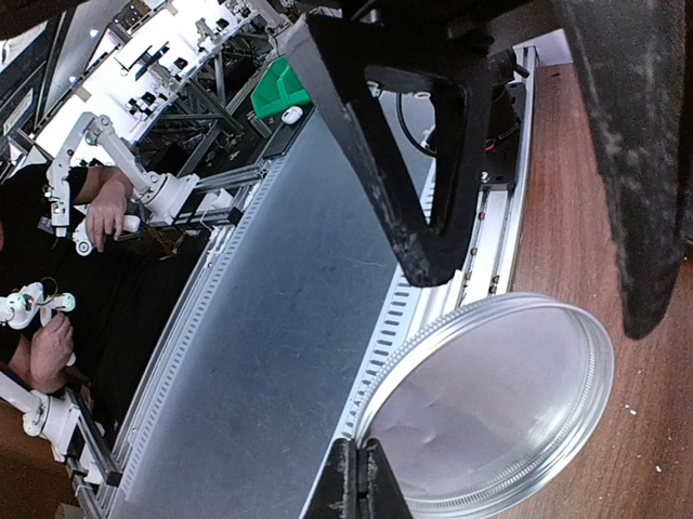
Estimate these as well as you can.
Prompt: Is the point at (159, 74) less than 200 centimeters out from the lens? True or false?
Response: False

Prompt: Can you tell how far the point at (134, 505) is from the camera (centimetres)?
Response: 42.1 centimeters

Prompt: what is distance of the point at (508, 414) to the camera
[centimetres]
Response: 10.9 centimeters

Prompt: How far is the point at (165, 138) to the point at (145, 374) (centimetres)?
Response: 318.4 centimeters

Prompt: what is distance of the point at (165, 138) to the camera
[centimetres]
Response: 309.7 centimeters

